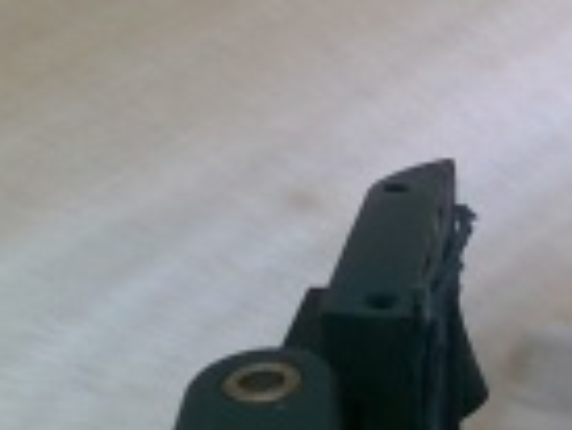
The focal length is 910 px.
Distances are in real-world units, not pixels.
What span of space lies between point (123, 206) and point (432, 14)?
57 mm

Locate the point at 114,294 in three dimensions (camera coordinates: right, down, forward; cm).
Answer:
(-2.3, 1.1, 13.7)

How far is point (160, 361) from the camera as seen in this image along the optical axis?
0.437 ft

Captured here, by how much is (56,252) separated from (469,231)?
0.195 feet

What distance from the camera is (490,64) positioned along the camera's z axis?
14.6cm

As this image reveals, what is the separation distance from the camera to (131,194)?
0.464 feet

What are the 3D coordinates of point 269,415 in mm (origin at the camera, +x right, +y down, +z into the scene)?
(-1, 16, 73)

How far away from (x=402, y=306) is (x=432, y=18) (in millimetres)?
84

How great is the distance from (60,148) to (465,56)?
0.06 metres

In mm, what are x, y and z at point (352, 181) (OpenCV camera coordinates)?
(11, -5, 140)

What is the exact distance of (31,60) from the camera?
0.15 m

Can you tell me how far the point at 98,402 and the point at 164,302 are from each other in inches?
0.63

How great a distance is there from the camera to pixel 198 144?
14.4 centimetres

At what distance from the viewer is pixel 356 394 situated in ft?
0.26

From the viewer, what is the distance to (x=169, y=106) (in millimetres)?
146

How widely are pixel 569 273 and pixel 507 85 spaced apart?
0.108 ft

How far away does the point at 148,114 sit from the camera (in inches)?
5.73

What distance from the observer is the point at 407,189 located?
101 mm
